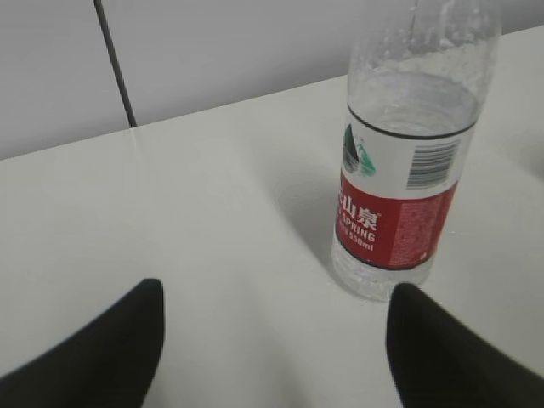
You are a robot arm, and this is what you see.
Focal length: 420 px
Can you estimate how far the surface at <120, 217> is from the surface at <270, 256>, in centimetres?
Roughly 12.6 centimetres in a straight line.
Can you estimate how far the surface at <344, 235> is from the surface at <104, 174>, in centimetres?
Roughly 23.5 centimetres in a straight line.
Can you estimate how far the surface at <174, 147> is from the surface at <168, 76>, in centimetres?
Roughly 9.0 centimetres in a straight line.
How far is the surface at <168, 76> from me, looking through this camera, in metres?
I'd estimate 0.443 metres.
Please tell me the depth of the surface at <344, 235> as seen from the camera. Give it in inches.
9.4 inches or so.
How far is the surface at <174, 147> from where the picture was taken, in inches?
The surface at <174, 147> sits about 15.9 inches away.
